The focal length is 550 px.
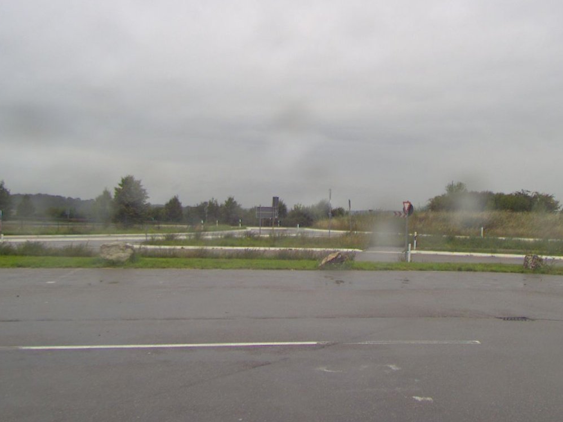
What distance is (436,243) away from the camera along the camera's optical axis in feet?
114

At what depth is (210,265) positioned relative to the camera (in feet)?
47.4

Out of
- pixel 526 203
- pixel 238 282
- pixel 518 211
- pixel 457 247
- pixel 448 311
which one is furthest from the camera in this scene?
pixel 526 203

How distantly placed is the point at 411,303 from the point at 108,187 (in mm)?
67517

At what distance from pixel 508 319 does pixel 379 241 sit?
31087 mm

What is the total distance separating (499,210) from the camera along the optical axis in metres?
58.9

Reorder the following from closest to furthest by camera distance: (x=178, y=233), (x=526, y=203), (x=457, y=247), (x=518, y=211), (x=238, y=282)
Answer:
1. (x=238, y=282)
2. (x=457, y=247)
3. (x=178, y=233)
4. (x=518, y=211)
5. (x=526, y=203)

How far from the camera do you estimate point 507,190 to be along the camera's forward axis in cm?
6547

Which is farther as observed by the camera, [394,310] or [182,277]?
[182,277]

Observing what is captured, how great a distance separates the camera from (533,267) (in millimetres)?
15163

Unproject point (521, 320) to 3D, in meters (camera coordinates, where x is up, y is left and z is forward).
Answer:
(-1.54, -3.49, 7.91)

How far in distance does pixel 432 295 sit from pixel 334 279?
5.66 meters

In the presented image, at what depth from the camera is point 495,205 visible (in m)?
63.3

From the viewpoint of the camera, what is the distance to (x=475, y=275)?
13247mm

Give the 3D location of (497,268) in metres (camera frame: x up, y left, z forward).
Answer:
(-1.49, -5.84, 14.68)

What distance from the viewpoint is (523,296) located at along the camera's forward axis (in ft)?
33.4

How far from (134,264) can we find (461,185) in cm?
6617

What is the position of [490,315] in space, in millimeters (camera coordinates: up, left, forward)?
(-1539, -3206, 8367)

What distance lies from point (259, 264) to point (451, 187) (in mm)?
60906

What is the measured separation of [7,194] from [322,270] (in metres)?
72.0

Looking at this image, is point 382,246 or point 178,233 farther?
point 178,233

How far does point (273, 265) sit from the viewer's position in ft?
48.5

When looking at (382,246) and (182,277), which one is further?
(382,246)
